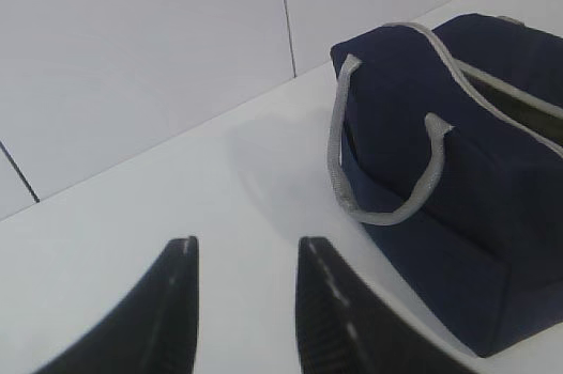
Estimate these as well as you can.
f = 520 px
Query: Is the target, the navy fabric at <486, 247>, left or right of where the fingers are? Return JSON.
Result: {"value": "right"}
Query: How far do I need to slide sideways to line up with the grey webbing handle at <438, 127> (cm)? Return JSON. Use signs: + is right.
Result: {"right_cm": 13}
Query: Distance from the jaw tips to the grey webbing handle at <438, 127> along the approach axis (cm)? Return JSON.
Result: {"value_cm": 23}
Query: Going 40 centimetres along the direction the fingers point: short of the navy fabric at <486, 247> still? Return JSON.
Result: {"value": false}
